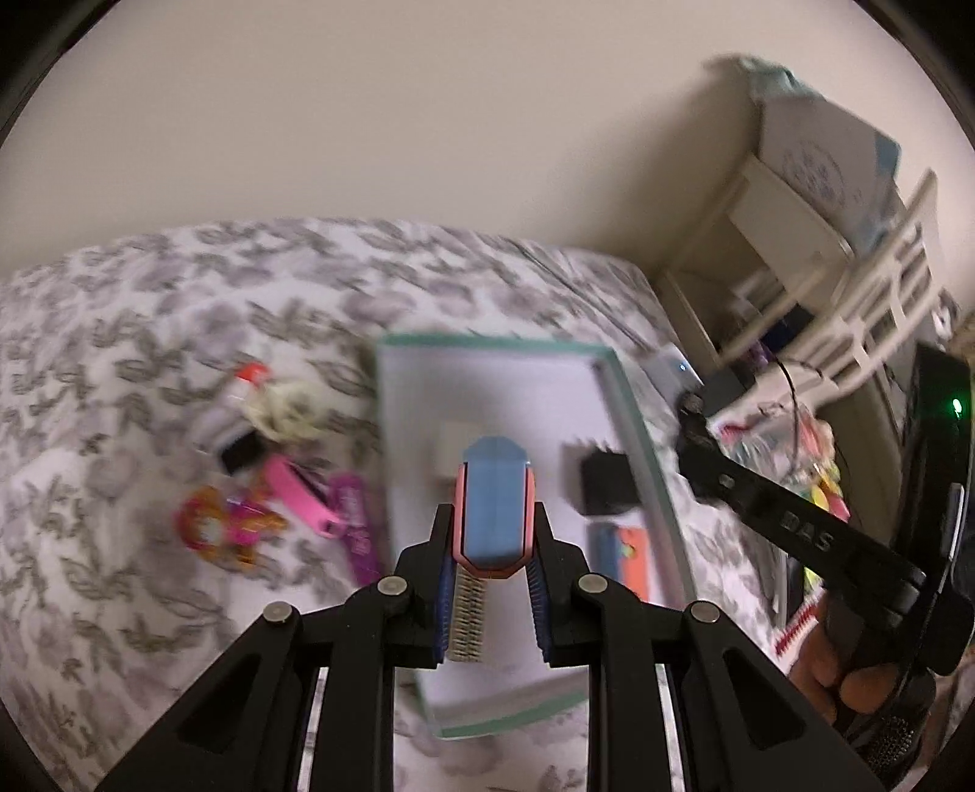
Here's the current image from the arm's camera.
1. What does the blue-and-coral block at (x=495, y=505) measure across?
Around 2 cm
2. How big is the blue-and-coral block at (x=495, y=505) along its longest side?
Around 4 cm
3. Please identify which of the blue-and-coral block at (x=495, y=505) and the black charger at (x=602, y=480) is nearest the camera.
The blue-and-coral block
